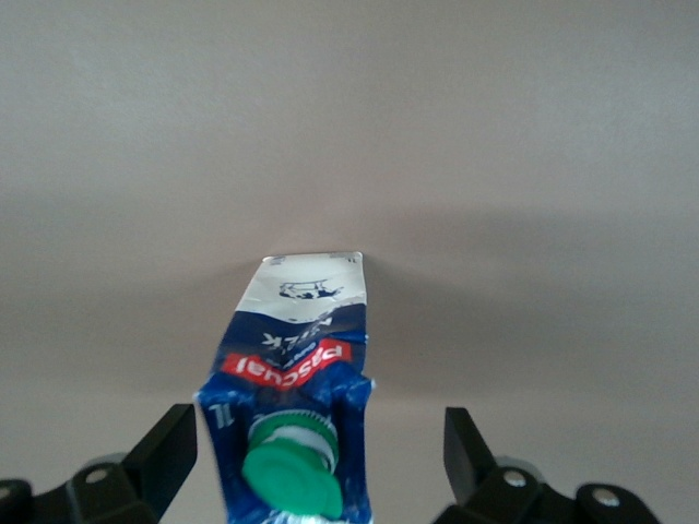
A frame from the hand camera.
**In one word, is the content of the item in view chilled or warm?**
Unknown; the photo can't show temperature.

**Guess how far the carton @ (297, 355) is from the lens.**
170 millimetres from the camera.

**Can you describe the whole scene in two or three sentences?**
A blue and white carton with a green screw cap and a red label stands or lies against a plain greyish-beige surface, with its printing appearing upside down. Two black gripper fingers with silver screws reach in from the bottom corners, on either side of the carton. Nothing else is visible apart from soft shadows on the surface.

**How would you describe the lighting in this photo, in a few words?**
Dim and soft, with faint shadows

